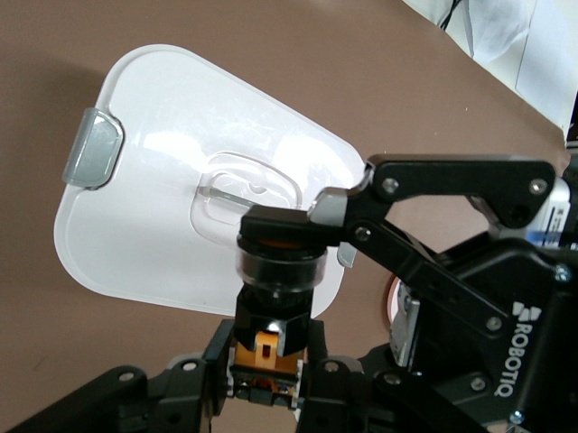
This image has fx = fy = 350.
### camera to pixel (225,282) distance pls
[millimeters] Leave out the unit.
375

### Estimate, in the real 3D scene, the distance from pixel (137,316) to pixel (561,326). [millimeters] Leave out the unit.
477

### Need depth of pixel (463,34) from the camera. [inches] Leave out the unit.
31.1

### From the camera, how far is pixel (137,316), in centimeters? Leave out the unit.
47.5

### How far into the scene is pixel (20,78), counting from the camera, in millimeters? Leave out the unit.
377

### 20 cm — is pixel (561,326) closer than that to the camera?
Yes.

